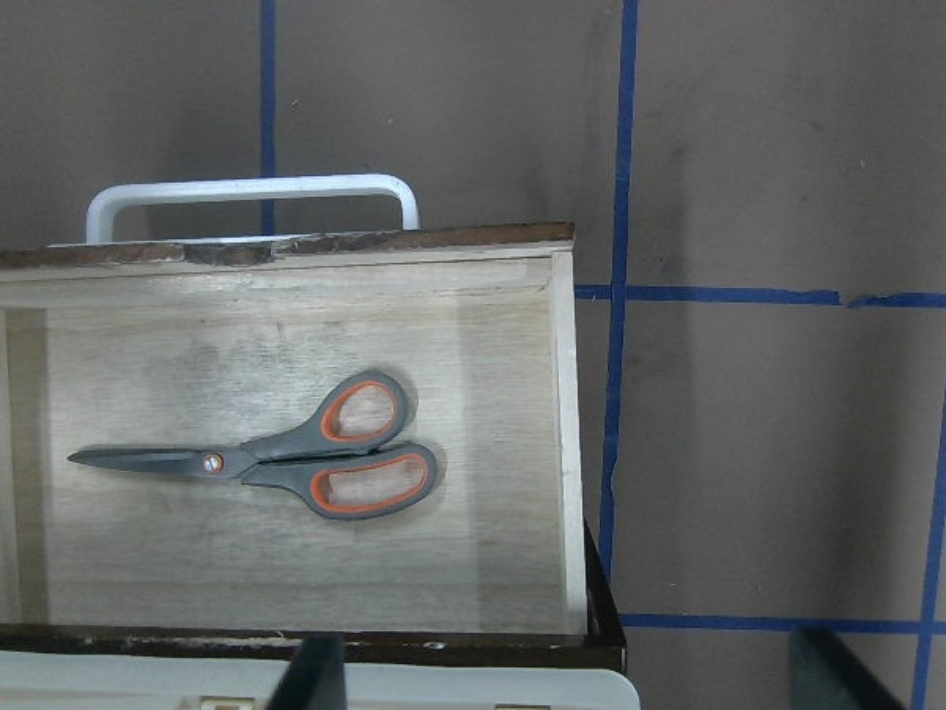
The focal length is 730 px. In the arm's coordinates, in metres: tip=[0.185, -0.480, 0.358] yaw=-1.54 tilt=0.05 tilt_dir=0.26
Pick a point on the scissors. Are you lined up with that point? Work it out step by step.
Scissors: at (326, 460)
Where the gripper would land: (535, 456)
Offset right in the image ≈ -0.114 m
Offset up in the image ≈ 0.002 m
Image right, in the arm's axes = (cos(yaw), sin(yaw)) = (cos(-1.54), sin(-1.54)) = (0.031, -1.000)
Image up, in the arm's axes = (-sin(yaw), cos(yaw)) = (1.000, 0.031)
Move = offset right × image right + offset up × image up = -0.114 × (0.031, -1.000) + 0.002 × (1.000, 0.031) = (-0.002, 0.114) m
New position = tip + move = (0.185, -0.480) + (-0.002, 0.114) = (0.183, -0.366) m
Length of the move = √((-0.002)² + 0.114²) = 0.114 m
Lined up (within 0.02 m)? 0.114 ≥ 0.02, so no
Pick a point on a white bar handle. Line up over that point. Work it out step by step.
White bar handle: at (358, 184)
Where the gripper would land: (535, 456)
Offset right in the image ≈ -0.091 m
Offset up in the image ≈ 0.150 m
Image right, in the arm's axes = (cos(yaw), sin(yaw)) = (cos(-1.54), sin(-1.54)) = (0.031, -1.000)
Image up, in the arm's axes = (-sin(yaw), cos(yaw)) = (1.000, 0.031)
Move = offset right × image right + offset up × image up = -0.091 × (0.031, -1.000) + 0.150 × (1.000, 0.031) = (0.147, 0.096) m
New position = tip + move = (0.185, -0.480) + (0.147, 0.096) = (0.332, -0.384) m
Length of the move = √(0.147² + 0.096²) = 0.176 m
Already lined up (within 0.02 m)? 0.176 ≥ 0.02, so no
